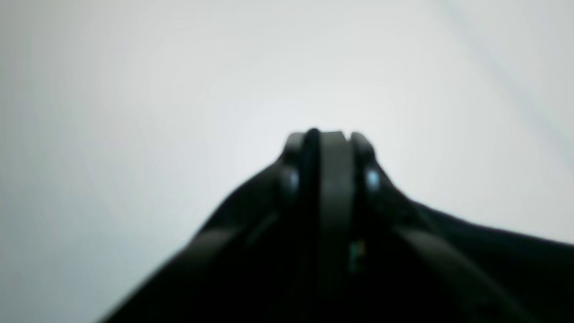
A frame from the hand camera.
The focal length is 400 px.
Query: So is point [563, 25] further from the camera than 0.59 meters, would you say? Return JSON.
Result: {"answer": false}
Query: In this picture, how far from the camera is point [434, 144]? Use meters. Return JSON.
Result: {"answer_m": 0.212}
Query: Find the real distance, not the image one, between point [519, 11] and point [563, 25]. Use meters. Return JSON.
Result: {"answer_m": 0.030}
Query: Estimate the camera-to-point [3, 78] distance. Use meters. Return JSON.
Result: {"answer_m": 0.206}
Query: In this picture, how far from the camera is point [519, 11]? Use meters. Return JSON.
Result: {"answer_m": 0.245}
